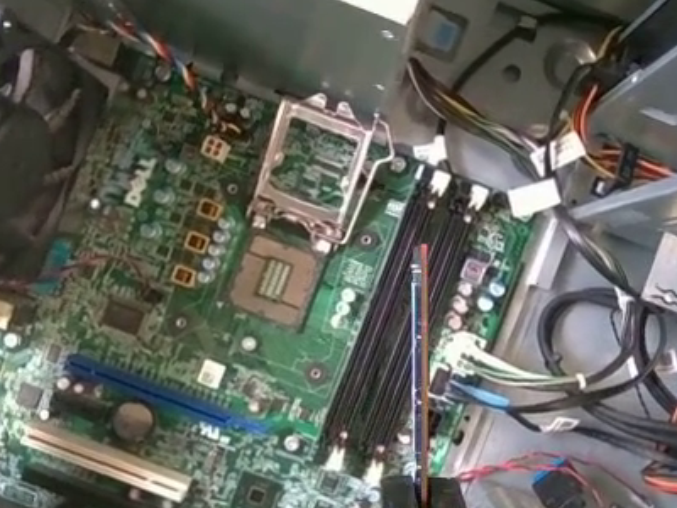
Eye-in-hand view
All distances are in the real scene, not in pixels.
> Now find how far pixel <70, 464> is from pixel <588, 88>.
Close to 321 mm.
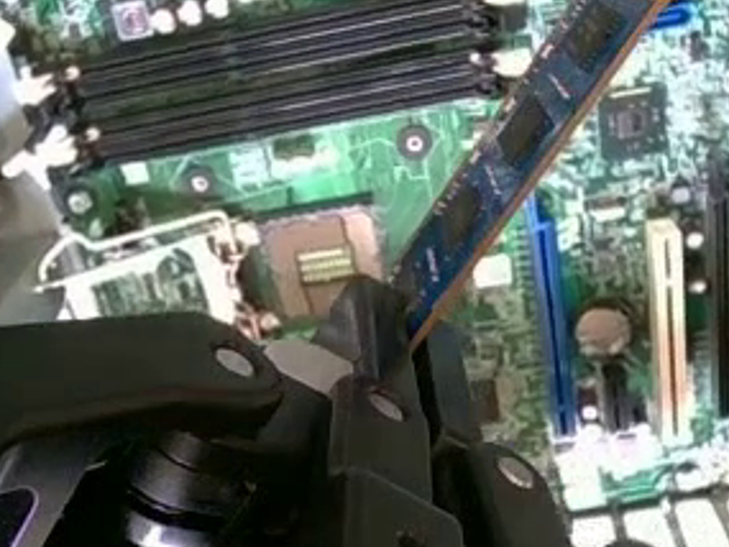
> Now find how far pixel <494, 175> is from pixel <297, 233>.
Close to 205 mm.
